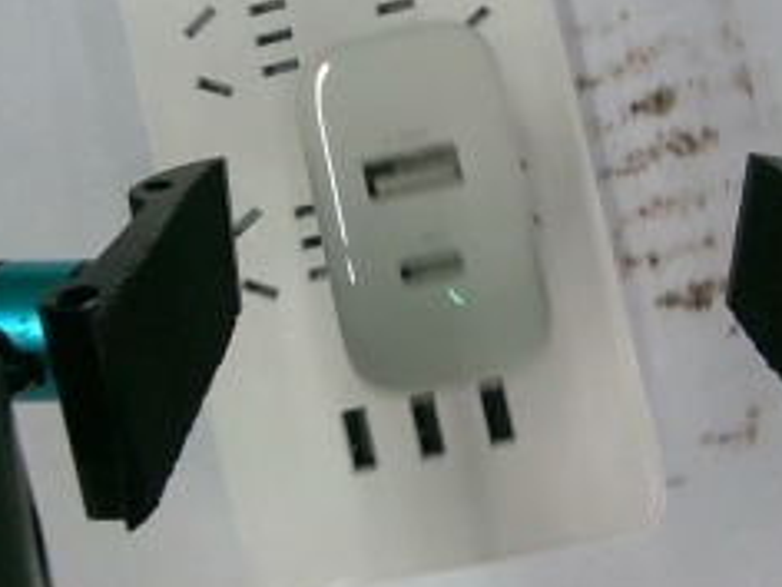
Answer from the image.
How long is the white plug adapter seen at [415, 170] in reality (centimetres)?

6.9

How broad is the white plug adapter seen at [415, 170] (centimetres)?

4.1

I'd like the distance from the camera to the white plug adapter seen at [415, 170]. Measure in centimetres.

14.2

